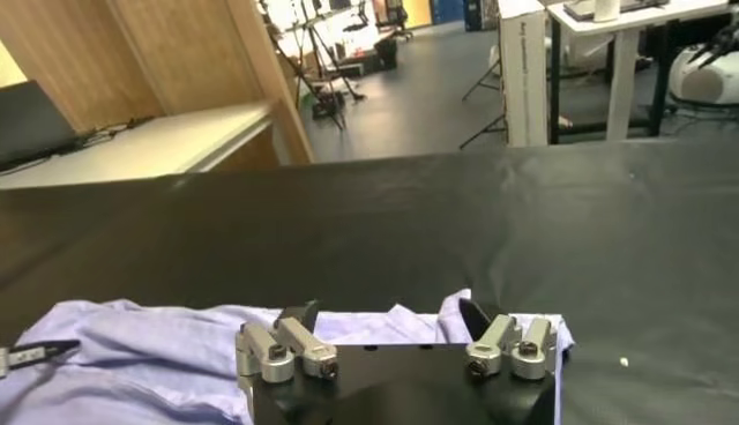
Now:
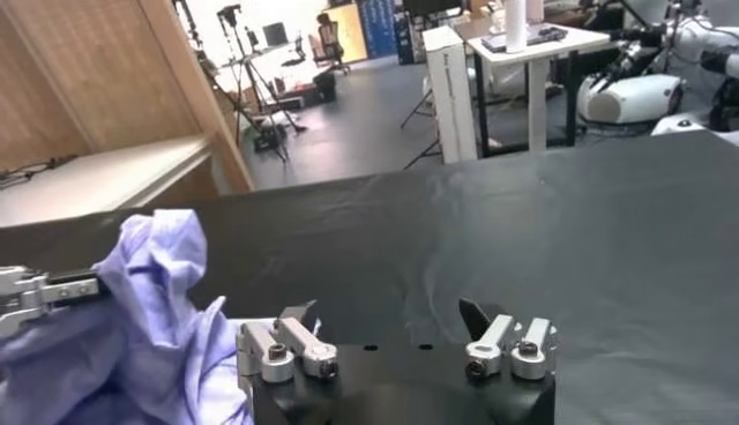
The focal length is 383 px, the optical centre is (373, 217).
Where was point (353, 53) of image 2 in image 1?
[417, 18]
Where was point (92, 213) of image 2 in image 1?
[166, 174]
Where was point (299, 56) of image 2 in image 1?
[362, 20]
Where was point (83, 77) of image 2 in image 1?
[159, 41]
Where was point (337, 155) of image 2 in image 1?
[395, 126]
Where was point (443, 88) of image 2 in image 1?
[517, 61]
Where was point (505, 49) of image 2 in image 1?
[592, 17]
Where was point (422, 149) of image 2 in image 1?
[484, 124]
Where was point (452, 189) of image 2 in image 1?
[524, 177]
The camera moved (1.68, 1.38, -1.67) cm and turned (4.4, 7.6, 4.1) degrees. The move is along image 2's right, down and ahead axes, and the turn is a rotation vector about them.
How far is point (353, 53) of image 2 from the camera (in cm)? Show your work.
In image 1: (417, 18)
Lens distortion: small
Without the rotation = (417, 18) rotated by (-4.4, -7.6, -4.1) degrees = (353, 54)
Disparity in y = 54 - 53 = 1 px, too small to triangulate
Depth ≈ 589.0 cm
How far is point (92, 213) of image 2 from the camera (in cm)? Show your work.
In image 1: (166, 174)
Lens distortion: small
Without the rotation = (166, 174) rotated by (-4.4, -7.6, -4.1) degrees = (94, 219)
Disparity in y = 219 - 213 = 6 px, too small to triangulate
Depth ≈ 87.8 cm
